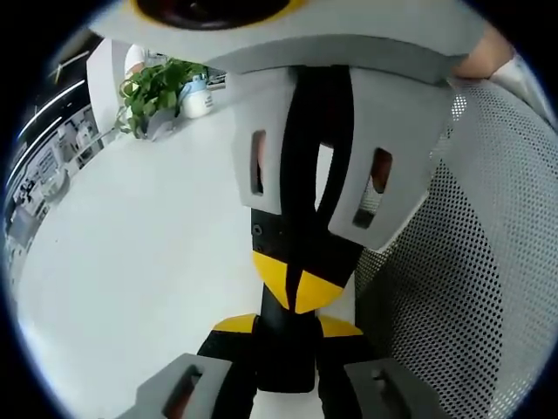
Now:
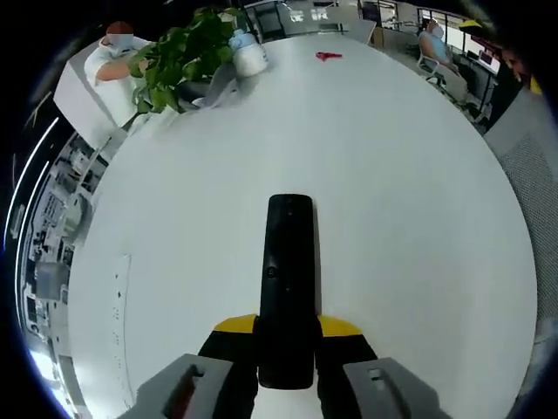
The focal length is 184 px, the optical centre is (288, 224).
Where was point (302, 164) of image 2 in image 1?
[140, 190]
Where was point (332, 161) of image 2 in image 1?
[151, 190]
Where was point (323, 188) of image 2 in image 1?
[134, 204]
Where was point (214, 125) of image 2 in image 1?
[140, 155]
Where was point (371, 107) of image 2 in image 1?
[217, 152]
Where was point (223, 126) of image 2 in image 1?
[142, 157]
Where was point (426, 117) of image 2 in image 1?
hidden
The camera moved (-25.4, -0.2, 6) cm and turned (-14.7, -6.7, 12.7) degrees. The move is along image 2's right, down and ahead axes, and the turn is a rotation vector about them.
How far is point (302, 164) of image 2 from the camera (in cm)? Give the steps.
Same point in image 1: (140, 190)
Lens distortion: too large to triangulate
Depth by eye ≈ 18.8 cm
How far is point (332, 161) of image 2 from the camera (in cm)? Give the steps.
Same point in image 1: (151, 190)
Lens distortion: too large to triangulate
Depth by eye ≈ 18.2 cm
